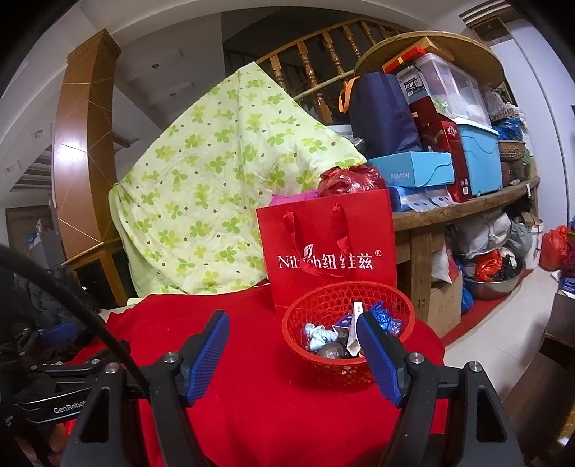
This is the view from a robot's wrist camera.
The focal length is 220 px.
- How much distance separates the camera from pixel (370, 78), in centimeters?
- 56.9 cm.
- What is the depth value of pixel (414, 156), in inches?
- 21.0 in.
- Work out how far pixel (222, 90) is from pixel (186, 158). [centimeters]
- 53.2 cm.
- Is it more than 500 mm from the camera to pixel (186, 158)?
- Yes.
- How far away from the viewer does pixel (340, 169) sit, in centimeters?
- 65.7 cm.
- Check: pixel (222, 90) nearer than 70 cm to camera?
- No.
